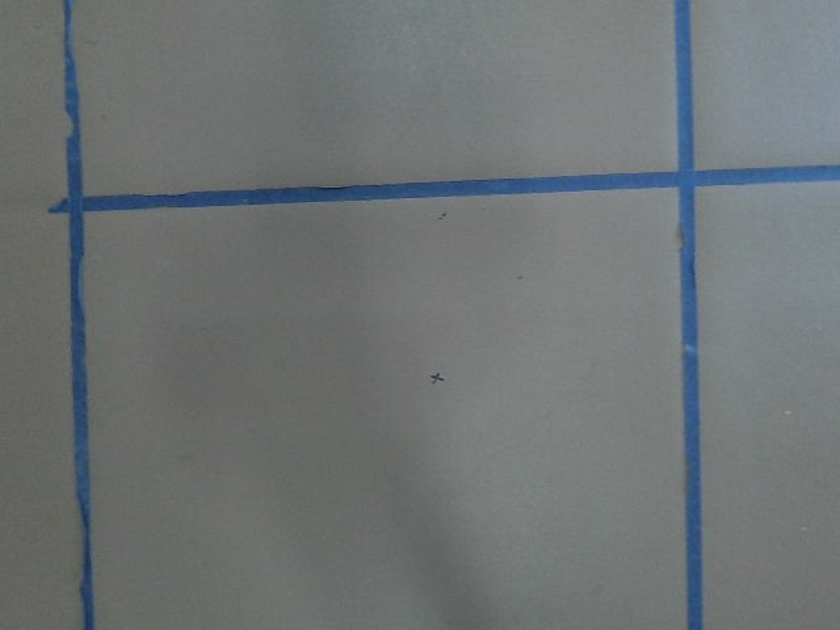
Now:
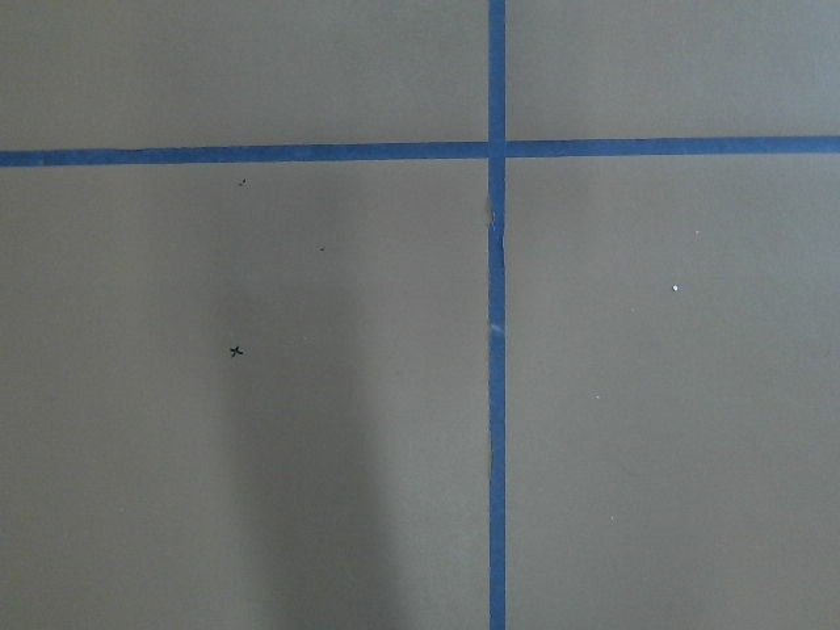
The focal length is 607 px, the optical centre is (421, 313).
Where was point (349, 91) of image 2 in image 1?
[544, 127]
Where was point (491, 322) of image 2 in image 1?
[685, 343]
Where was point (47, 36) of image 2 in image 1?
[252, 81]
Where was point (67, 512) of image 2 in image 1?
[273, 538]
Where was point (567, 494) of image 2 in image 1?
[761, 507]
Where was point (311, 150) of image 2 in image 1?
[508, 183]
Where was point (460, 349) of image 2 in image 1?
[654, 370]
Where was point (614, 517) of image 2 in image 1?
[807, 529]
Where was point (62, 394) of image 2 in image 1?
[268, 423]
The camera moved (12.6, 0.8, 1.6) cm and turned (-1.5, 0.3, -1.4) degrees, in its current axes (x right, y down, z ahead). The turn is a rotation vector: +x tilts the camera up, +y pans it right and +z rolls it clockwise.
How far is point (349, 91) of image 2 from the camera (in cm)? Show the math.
In image 1: (544, 127)
Lens distortion: small
Without the rotation = (544, 127) rotated by (1.5, -0.3, 1.4) degrees = (546, 113)
Disparity in x = 546 - 349 = 197 px
Pixels from centre = 546 - 421 = 125 px
Depth = (focal length × move right - pixels from centre × move ahead) / disparity = (607 × 12.6 - 125 × 1.6) / 197 = (7648.2 - 200) / 197 = 7448.2 / 197 = 37.8 cm
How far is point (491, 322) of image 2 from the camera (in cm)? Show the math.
In image 1: (685, 343)
Lens distortion: small
Without the rotation = (685, 343) rotated by (1.5, -0.3, 1.4) degrees = (680, 333)
Disparity in x = 680 - 491 = 189 px
Pixels from centre = 680 - 421 = 259 px
Depth = (focal length × move right - pixels from centre × move ahead) / disparity = (607 × 12.6 - 259 × 1.6) / 189 = (7648.2 - 414.4) / 189 = 7233.8 / 189 = 38.3 cm
